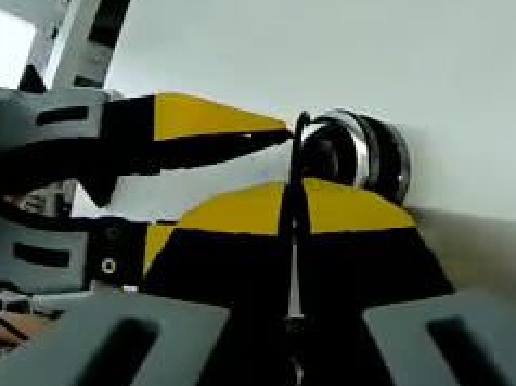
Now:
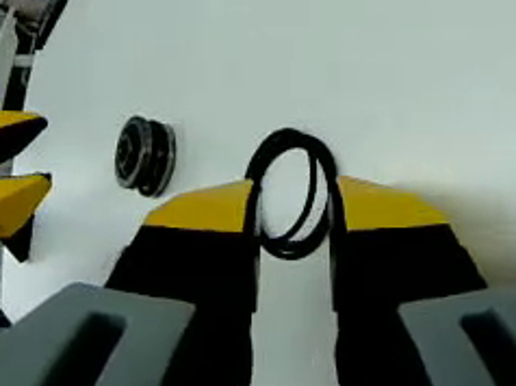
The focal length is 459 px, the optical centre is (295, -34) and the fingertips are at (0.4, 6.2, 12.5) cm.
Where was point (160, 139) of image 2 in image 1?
[385, 141]
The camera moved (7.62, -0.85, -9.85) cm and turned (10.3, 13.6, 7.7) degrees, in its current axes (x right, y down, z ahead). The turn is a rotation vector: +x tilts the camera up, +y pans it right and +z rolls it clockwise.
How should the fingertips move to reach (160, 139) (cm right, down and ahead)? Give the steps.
Same point in image 1: (385, 141)
Lens distortion: too large to triangulate
Depth by eye ≈ 21.8 cm
Right of the camera ≈ -6.9 cm
Down from the camera ≈ 9.0 cm
Offset = (right, down, depth) − fingertips = (-6.9, 9.0, 21.8) − (0.4, 6.2, 12.5) = (-7.3, 2.8, 9.3) cm
Between the fingers? no
